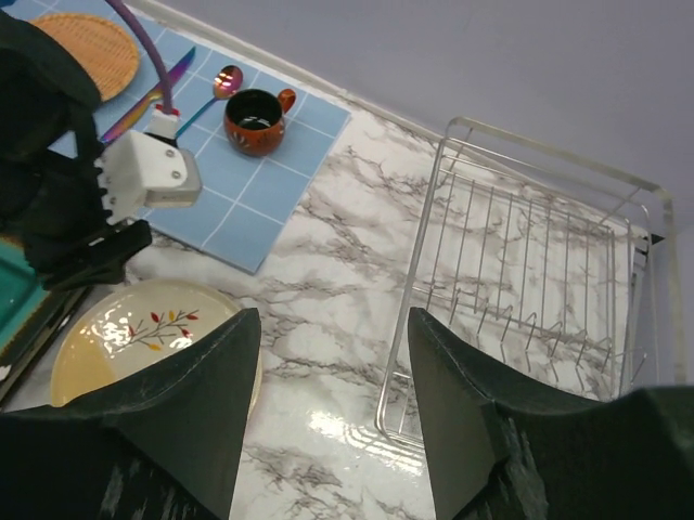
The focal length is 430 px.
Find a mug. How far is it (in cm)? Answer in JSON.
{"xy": [254, 113], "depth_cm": 58.5}
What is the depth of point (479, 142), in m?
0.648
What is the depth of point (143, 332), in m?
0.469
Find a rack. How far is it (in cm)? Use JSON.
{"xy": [536, 271], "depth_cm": 59.6}
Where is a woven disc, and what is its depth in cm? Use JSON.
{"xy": [100, 43], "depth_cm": 61.1}
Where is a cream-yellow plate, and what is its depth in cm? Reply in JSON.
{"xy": [157, 316], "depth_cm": 47.9}
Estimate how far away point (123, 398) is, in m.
0.076
